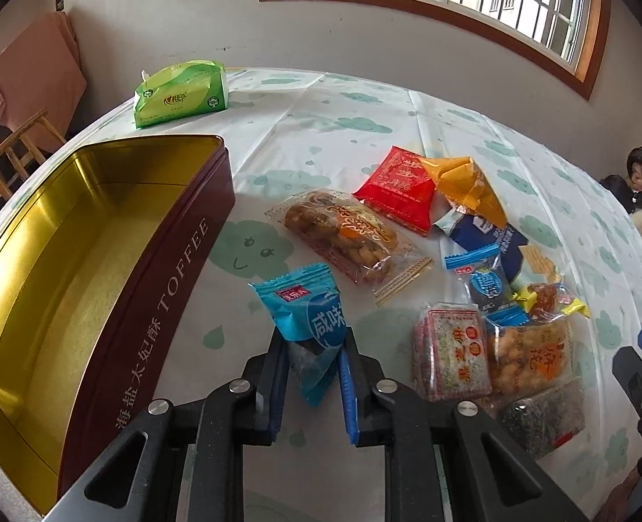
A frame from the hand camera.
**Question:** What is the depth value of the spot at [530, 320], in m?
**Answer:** Approx. 0.126 meters.

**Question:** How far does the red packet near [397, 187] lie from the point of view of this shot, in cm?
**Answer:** Approx. 19.9 centimeters.

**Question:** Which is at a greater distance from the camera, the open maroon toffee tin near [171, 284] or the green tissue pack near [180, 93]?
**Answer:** The green tissue pack.

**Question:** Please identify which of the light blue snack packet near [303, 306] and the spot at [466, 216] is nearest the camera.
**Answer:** The light blue snack packet near [303, 306].

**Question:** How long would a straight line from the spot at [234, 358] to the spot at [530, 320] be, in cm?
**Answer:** Approx. 17.3 centimeters.

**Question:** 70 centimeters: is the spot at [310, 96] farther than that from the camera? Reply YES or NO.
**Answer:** NO.

